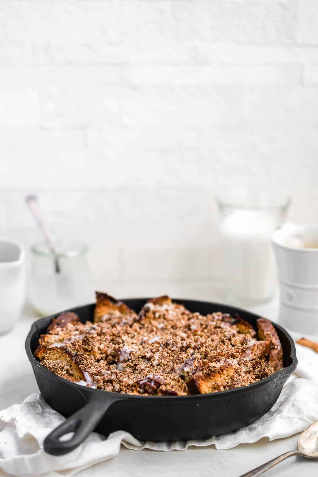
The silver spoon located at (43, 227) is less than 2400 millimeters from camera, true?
yes

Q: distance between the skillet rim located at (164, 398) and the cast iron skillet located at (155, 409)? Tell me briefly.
Looks like 14 millimeters.

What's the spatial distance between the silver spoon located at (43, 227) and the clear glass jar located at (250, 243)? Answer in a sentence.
That's roughly 265 millimeters.

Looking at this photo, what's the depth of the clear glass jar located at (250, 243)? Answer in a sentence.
It's about 1057 millimeters away.

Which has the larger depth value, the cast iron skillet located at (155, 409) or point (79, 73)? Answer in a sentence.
It's point (79, 73).

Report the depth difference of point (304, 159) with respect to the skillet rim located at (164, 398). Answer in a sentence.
Point (304, 159) is 453 millimeters farther back.

